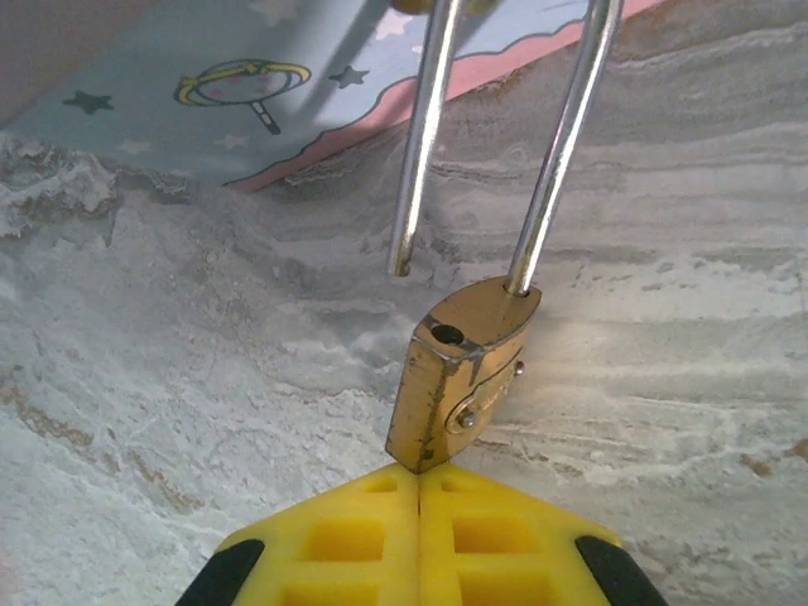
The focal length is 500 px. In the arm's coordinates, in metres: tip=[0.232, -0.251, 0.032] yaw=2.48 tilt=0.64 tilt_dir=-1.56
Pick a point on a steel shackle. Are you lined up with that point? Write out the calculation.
Steel shackle: pixel (556, 152)
Where the gripper would land if lowered vertically: (450, 466)
Error right in the picture ≈ 0.028 m
Error up in the picture ≈ 0.056 m
Picture right, in the arm's axes = (cos(yaw), sin(yaw)) = (cos(2.48), sin(2.48)) = (-0.789, 0.614)
Picture up, in the arm's axes = (-sin(yaw), cos(yaw)) = (-0.614, -0.789)
Move = error right × picture right + error up × picture up = 0.028 × (-0.789, 0.614) + 0.056 × (-0.614, -0.789) = (-0.056, -0.027) m
Goal = tip + move = (0.232, -0.251) + (-0.056, -0.027) = (0.176, -0.278) m
Length of the move = √((-0.056)² + (-0.027)²) = 0.062 m
Lined up (within 0.02 m)? 0.062 ≥ 0.02, so no
